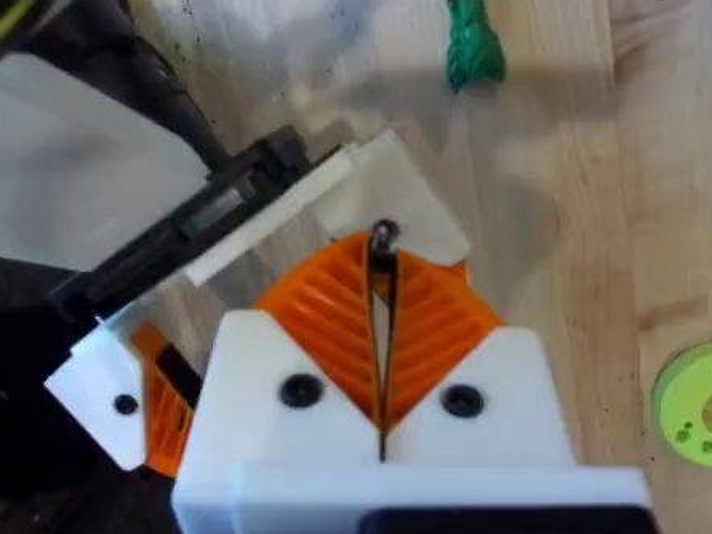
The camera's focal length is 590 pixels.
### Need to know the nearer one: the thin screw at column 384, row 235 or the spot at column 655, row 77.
The thin screw at column 384, row 235 is nearer the lens.

